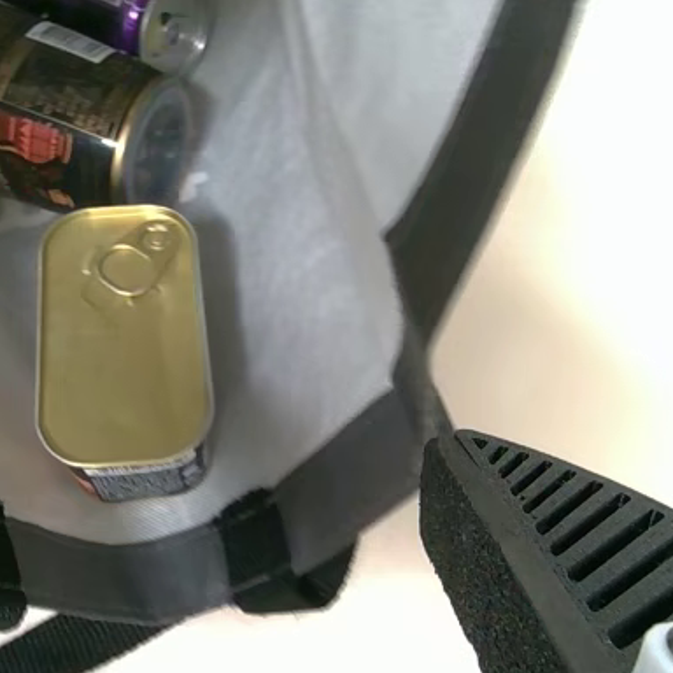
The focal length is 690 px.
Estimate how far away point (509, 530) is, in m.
0.087
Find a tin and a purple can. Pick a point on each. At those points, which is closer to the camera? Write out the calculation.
Tin: pixel (127, 340), depth ≈ 23.3 cm
Purple can: pixel (149, 16), depth ≈ 28.0 cm
Compare the depths: 23.3 < 28.0
Closer to the camera: tin
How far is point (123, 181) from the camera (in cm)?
25.9
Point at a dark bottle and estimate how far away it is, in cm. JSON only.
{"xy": [7, 102], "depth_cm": 25.6}
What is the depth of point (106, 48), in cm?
26.4
